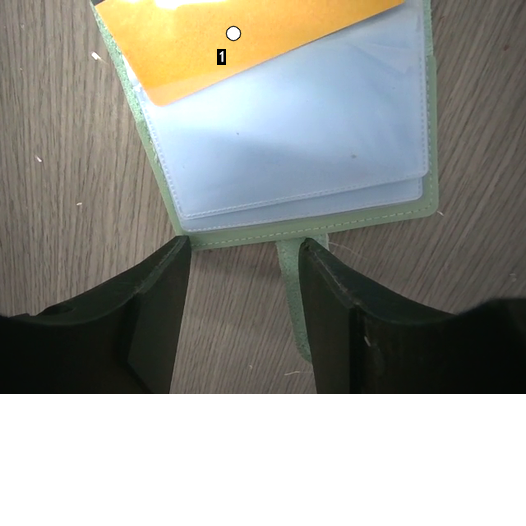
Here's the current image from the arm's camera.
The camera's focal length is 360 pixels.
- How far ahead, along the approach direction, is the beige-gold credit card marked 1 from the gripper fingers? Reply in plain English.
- The beige-gold credit card marked 1 is 25 millimetres ahead.
